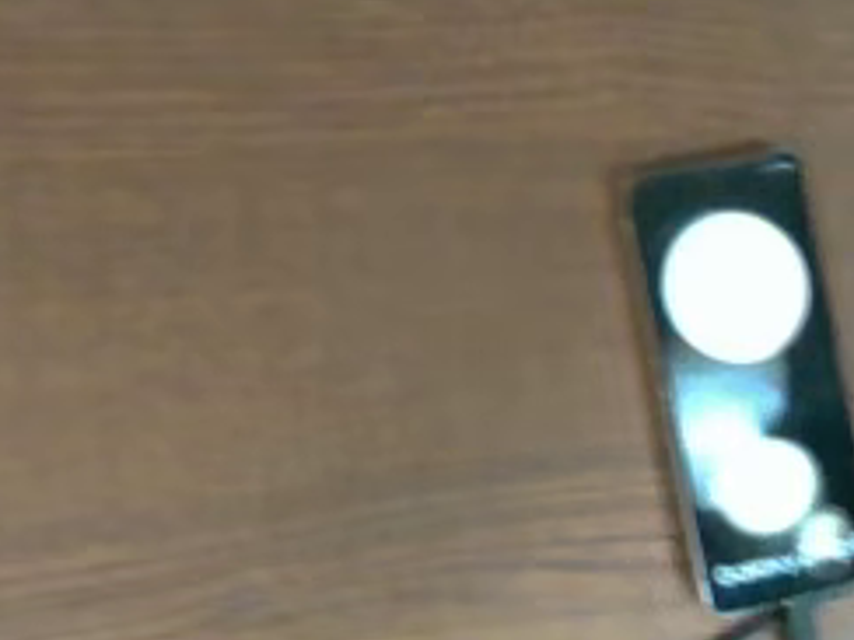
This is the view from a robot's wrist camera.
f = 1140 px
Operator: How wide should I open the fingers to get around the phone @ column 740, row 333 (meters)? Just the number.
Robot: 0.071
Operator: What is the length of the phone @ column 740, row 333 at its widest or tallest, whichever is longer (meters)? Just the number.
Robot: 0.165
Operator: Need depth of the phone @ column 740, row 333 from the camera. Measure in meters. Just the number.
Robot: 0.423
